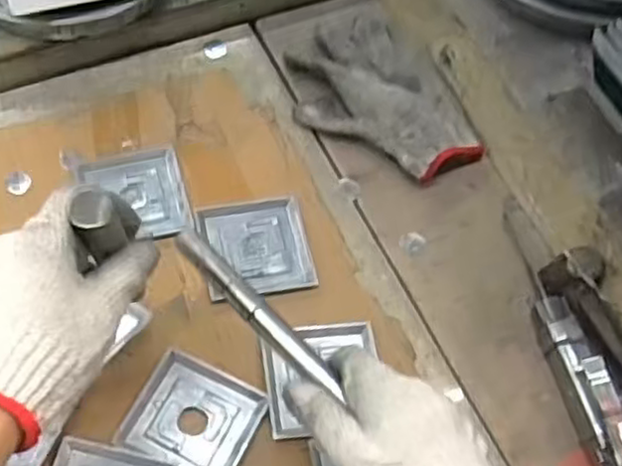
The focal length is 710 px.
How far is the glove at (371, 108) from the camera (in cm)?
66.7
